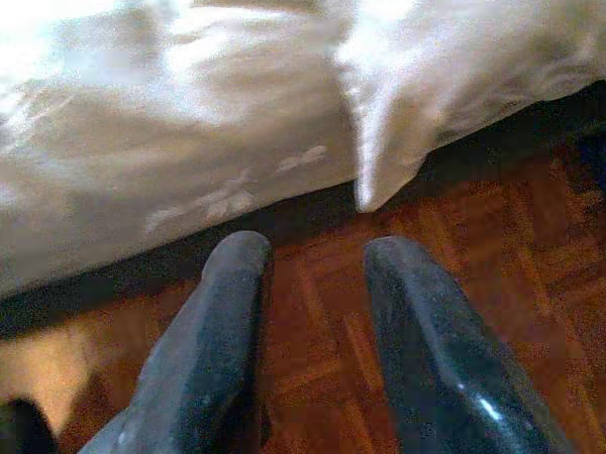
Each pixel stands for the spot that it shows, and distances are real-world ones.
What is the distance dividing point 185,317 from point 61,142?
0.198m

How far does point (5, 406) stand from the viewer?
0.583 meters

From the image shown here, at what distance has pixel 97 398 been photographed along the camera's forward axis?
62.7 centimetres

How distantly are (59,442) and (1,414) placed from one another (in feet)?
0.320

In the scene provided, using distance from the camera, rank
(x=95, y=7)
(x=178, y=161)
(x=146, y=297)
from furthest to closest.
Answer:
(x=146, y=297) > (x=178, y=161) > (x=95, y=7)

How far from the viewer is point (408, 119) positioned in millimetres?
190

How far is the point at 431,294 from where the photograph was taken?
0.069 metres

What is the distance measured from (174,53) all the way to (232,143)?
0.061 metres

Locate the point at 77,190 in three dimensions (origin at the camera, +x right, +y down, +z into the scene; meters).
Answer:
(-0.133, -0.022, 0.237)

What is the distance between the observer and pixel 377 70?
18.9 centimetres

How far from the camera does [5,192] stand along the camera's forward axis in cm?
22.2

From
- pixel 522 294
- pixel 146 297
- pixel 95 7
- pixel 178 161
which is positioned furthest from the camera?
pixel 522 294

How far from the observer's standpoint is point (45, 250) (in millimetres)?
270

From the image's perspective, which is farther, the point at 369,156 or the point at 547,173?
the point at 547,173

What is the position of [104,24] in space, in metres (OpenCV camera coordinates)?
(-0.102, -0.103, 0.204)

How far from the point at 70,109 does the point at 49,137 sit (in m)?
0.019

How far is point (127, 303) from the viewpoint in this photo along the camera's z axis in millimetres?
634

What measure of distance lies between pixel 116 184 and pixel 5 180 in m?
0.055

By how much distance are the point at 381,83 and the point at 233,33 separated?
0.084 m

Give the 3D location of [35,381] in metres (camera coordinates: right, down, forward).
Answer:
(-0.412, 0.239, 0.618)

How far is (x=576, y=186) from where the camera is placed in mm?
845

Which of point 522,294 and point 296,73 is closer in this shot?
point 296,73

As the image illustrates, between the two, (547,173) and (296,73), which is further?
(547,173)
